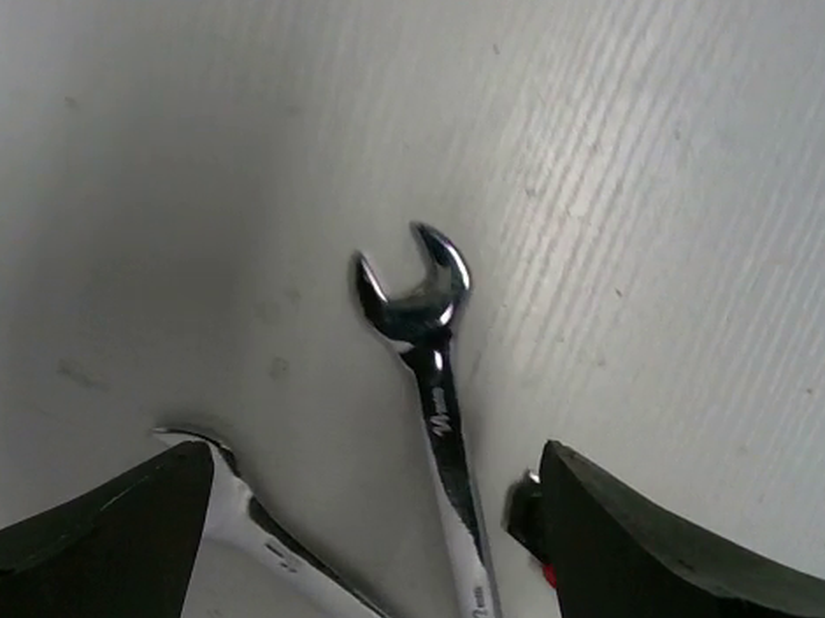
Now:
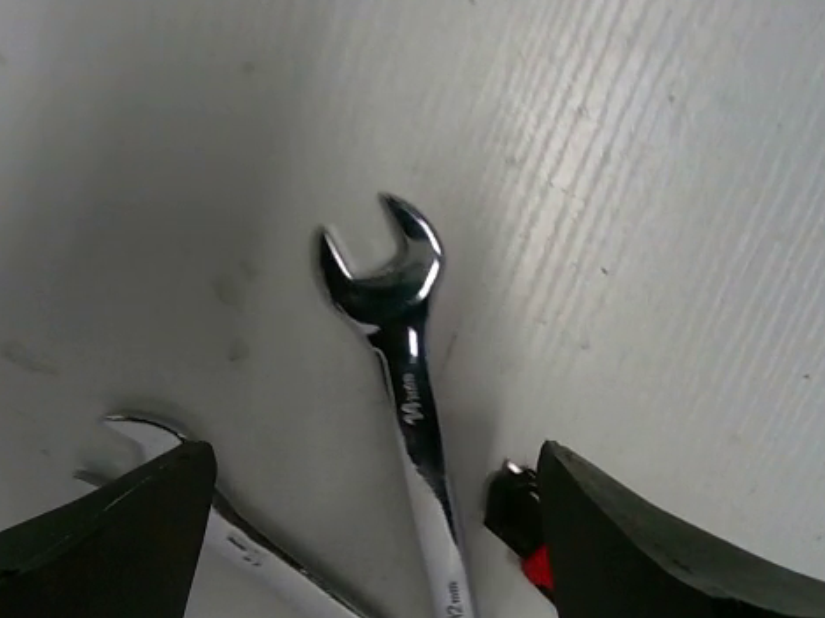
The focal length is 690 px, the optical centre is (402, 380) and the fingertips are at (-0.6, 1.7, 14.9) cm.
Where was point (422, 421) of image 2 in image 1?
[450, 433]
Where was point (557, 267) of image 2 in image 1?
[574, 290]
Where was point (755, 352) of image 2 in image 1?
[760, 368]
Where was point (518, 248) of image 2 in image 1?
[538, 272]
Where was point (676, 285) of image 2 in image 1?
[685, 306]
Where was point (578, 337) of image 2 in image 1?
[594, 355]
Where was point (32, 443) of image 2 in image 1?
[83, 454]
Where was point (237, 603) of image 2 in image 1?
[272, 608]
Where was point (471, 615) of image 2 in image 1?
out of view
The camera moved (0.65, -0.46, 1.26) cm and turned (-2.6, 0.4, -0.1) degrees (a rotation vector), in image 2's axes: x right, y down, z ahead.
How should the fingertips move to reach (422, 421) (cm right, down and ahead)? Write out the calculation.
In image 1: (450, 433)
Lens distortion: small
With the camera's turn undone = (450, 433) rotated by (2.6, -0.4, 0.1) degrees = (445, 402)
Shift in x = 445 - 422 = 23 px
Pixels from centre = 445 - 402 = 43 px
Depth = (focal length * move right - pixels from centre * move ahead) / shift = (690 * 0.65 - 43 * 1.26) / 23 = (448.5 - 54.18) / 23 = 394.32 / 23 = 17.1 cm
Right of the camera = (x - centre x) * depth / focal length = (422 - 402) * 17.1 / 690 = 0.5 cm
Down from the camera = (y - centre y) * depth / focal length = (421 - 380) * 17.1 / 690 = 1.0 cm
From the fingertips = (right, down, depth) - fingertips = (0.5, 1.0, 17.1) - (-0.6, 1.7, 14.9) = (1.1, -0.7, 2.2) cm
Between the fingers? no
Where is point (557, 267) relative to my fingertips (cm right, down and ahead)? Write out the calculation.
In image 1: (574, 290)
Lens distortion: small, but the point shifts too little to triangulate reliably
Estimated depth: about 16.7 cm
Right of the camera = (x - centre x) * depth / focal length = (557 - 402) * 16.7 / 690 = 3.8 cm
Down from the camera = (y - centre y) * depth / focal length = (267 - 380) * 16.7 / 690 = -2.7 cm
From the fingertips = (right, down, depth) - fingertips = (3.8, -2.7, 16.7) - (-0.6, 1.7, 14.9) = (4.4, -4.4, 1.8) cm
Between the fingers? no
